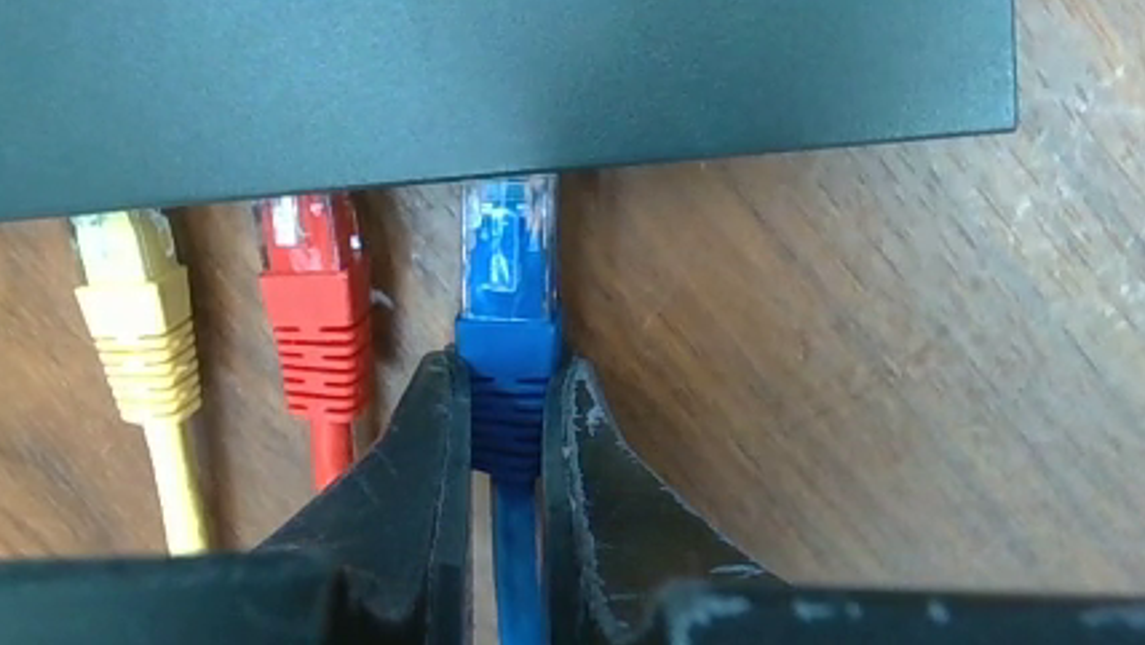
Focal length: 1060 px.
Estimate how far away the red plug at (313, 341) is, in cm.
14.4
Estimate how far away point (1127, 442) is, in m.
0.138
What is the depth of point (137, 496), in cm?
17.5
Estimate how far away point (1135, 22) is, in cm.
12.5
